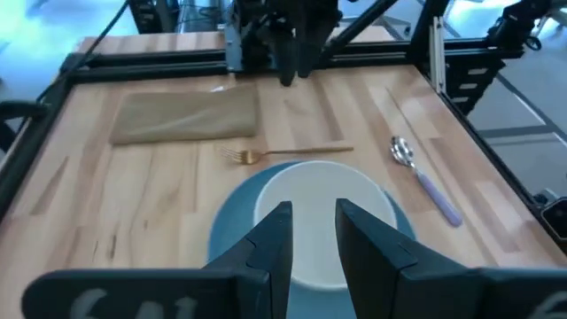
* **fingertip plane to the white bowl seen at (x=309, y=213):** 21 cm
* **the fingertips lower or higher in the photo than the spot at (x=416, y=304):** higher
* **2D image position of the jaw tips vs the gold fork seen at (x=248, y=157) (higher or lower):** lower
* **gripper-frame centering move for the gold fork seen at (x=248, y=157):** 7 cm left, then 9 cm down
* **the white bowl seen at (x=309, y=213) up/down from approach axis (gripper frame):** 12 cm down
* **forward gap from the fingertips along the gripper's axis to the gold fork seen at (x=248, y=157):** 33 cm
